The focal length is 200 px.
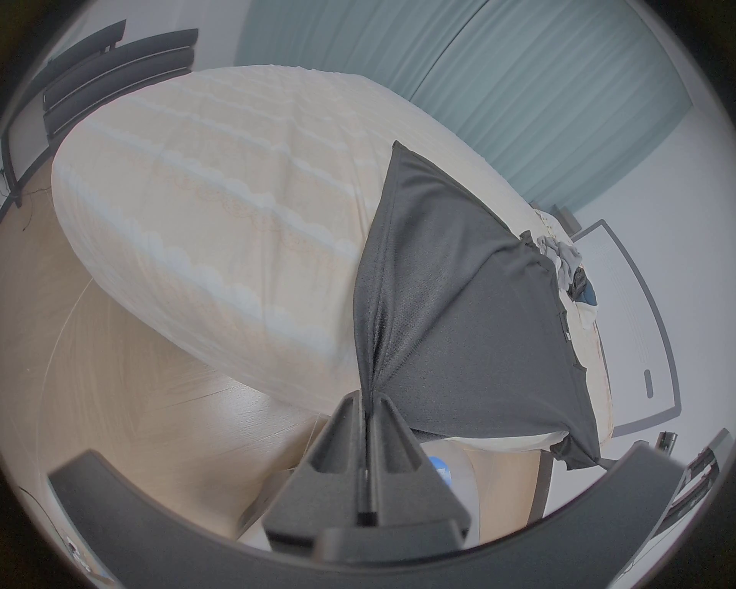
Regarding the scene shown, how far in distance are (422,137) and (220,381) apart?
2.682ft

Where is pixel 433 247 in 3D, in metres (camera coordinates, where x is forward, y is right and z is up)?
(0.189, 0.066, 0.047)

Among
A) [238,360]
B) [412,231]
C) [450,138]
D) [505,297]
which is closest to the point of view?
[238,360]

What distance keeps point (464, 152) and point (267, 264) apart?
0.94 m

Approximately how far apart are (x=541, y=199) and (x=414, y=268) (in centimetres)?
208.3

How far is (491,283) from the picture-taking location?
22.3 cm

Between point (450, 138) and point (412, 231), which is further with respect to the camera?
point (450, 138)

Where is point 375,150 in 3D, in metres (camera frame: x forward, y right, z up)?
(0.265, 0.013, 0.220)

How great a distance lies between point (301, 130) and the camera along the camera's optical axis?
0.691 feet

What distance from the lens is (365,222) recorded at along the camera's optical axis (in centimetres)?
18.3

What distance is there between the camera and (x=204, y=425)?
324 mm

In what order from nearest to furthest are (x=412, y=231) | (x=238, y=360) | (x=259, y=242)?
(x=259, y=242) < (x=238, y=360) < (x=412, y=231)

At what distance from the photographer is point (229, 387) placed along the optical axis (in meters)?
0.39

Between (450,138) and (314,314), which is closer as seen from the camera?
(314,314)

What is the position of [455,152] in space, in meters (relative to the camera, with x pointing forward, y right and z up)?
(0.585, 0.320, 0.512)

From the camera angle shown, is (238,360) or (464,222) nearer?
(238,360)

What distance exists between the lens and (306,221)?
0.503ft

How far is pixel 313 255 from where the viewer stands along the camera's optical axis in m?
0.14

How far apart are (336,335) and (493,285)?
0.671 ft

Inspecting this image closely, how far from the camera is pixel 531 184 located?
4.076 ft

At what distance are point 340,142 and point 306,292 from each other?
232mm

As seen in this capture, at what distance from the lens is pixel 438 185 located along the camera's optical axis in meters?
0.26

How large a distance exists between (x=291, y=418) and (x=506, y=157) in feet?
6.57
